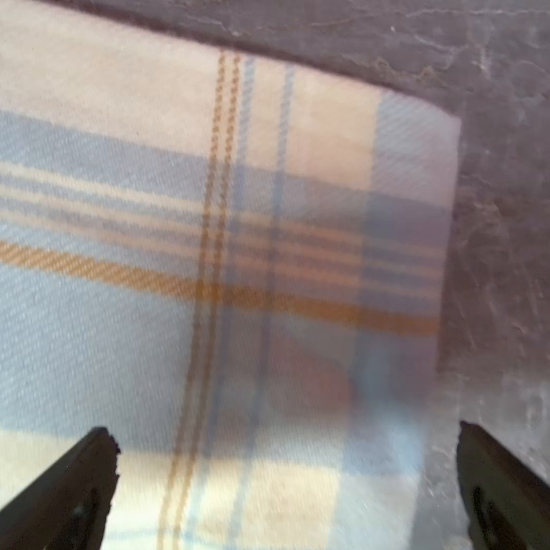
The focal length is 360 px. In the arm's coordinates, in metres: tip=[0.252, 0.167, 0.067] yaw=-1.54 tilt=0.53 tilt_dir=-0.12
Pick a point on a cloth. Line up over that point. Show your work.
Cloth: pixel (104, 223)
Spot straight below the gripper: (270, 379)
Gap right in the image ≈ -0.058 m
Gap up in the image ≈ 0.058 m
Image right, in the arm's axes = (cos(yaw), sin(yaw)) = (cos(-1.54), sin(-1.54)) = (0.031, -1.000)
Image up, in the arm's axes = (-sin(yaw), cos(yaw)) = (1.000, 0.031)
Move = gap right × image right + gap up × image up = -0.058 × (0.031, -1.000) + 0.058 × (1.000, 0.031) = (0.056, 0.060) m
Goal = tip + move = (0.252, 0.167) + (0.056, 0.060) = (0.308, 0.227) m
Length of the move = √(0.056² + 0.060²) = 0.082 m
Lined up before the move (within 0.02 m)? 0.082 ≥ 0.02, so no
